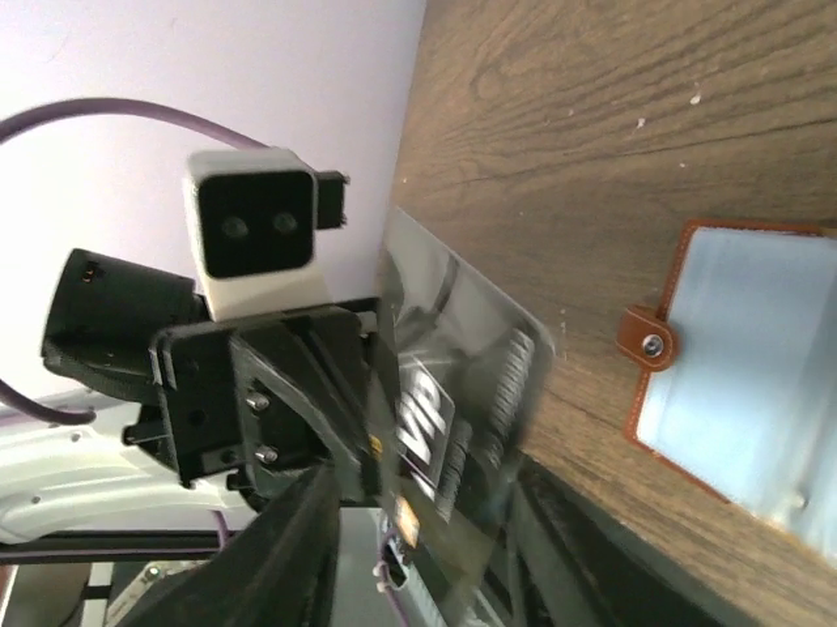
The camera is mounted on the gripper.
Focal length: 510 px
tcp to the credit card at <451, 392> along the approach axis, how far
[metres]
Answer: 0.014
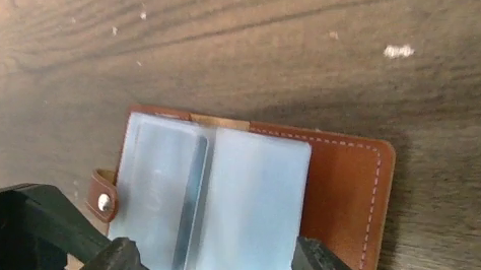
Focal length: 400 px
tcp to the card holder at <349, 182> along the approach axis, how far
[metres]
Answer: 0.037
